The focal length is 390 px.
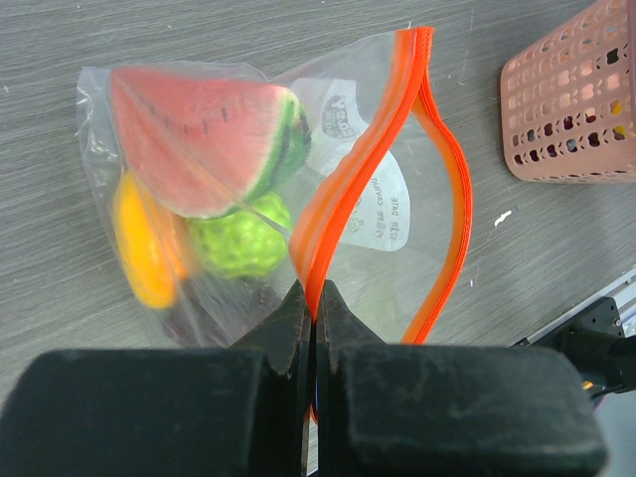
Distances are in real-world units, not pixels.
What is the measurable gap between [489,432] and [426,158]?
43.0 cm

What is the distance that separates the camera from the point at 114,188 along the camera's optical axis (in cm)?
30.9

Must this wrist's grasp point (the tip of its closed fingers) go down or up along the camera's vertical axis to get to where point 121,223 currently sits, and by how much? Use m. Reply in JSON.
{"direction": "up", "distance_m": 0.030}

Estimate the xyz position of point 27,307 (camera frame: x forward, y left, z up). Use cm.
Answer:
(29.8, 22.5, -5.2)

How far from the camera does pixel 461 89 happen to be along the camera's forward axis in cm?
45.2

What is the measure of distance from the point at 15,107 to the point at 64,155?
1.86 inches

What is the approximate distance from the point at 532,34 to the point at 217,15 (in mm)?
399

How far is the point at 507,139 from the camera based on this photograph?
17.69 inches

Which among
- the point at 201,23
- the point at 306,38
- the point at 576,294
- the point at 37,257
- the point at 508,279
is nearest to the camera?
the point at 37,257

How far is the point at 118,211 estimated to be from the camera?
11.59 inches

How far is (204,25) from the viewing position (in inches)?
13.72

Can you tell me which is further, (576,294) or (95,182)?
(576,294)

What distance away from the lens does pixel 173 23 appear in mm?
339

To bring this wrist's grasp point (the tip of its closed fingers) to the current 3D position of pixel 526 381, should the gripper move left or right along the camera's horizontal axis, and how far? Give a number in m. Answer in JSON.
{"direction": "right", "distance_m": 0.020}

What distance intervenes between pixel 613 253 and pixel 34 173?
69.2cm

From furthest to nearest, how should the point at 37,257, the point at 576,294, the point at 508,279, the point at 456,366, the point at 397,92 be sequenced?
the point at 576,294 → the point at 508,279 → the point at 37,257 → the point at 397,92 → the point at 456,366

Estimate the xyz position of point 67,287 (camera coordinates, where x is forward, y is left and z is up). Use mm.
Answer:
(307, 200, -38)

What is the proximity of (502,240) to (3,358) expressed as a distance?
19.85 inches

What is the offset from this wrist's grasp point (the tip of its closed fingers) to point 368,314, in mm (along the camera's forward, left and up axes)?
(254, -54, -60)

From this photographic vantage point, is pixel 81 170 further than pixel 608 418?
No

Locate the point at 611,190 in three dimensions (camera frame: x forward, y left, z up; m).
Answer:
(0.548, -0.418, 0.071)

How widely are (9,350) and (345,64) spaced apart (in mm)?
382

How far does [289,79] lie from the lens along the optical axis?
373mm

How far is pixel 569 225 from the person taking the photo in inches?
20.29

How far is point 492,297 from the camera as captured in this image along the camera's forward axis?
46.5cm

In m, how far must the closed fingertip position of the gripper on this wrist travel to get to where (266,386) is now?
0.107

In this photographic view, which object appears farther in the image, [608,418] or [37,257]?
[608,418]
